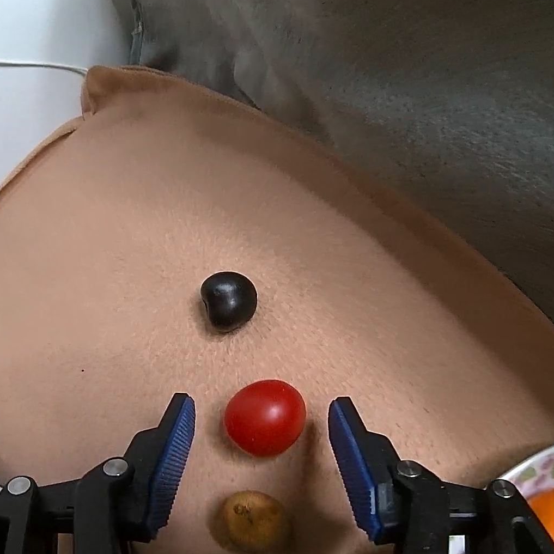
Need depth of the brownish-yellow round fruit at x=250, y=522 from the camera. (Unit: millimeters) 113
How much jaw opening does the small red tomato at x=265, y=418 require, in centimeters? 3.3
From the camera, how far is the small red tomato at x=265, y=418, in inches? 4.9
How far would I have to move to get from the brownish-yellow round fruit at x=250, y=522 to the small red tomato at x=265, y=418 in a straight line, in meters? 0.043
